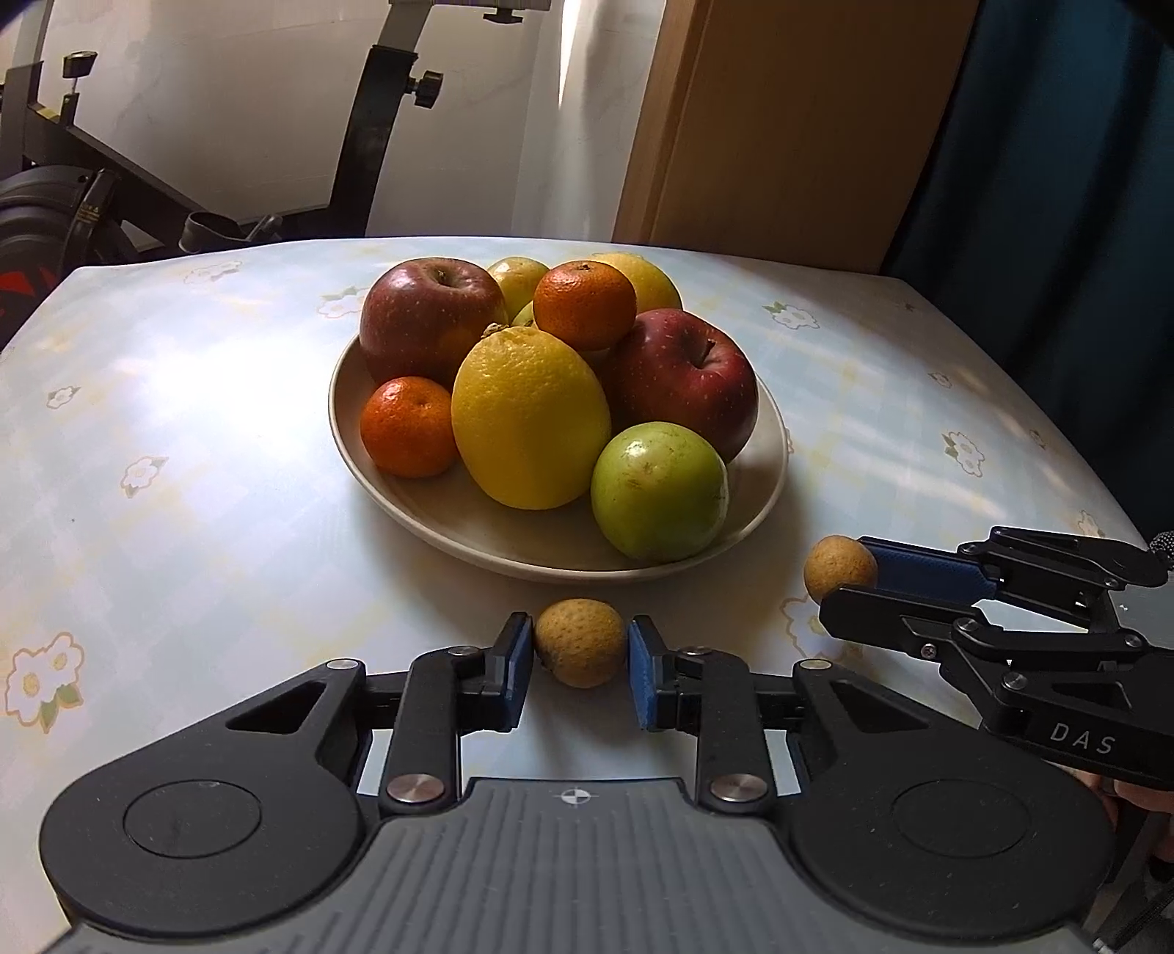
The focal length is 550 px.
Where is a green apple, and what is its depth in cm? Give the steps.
Pixel: (660, 492)
Edges: (660, 422), (660, 564)
Size in the image = 564 - 422 = 142 px
Real size: about 4.4 cm
Distance = focal length * real size / size in the image = 550 * 4.4 / 142 = 17.0 cm
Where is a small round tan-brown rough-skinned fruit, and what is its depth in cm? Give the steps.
Pixel: (580, 641)
Edges: (580, 599), (580, 688)
Size in the image = 688 - 599 = 89 px
Real size: about 2.5 cm
Distance = focal length * real size / size in the image = 550 * 2.5 / 89 = 15.4 cm
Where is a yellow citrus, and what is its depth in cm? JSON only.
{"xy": [530, 419], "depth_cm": 16.7}
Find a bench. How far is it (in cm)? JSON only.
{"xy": [183, 514], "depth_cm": 17.8}
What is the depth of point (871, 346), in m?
0.373
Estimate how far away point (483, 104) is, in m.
0.780
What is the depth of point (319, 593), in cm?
17.1
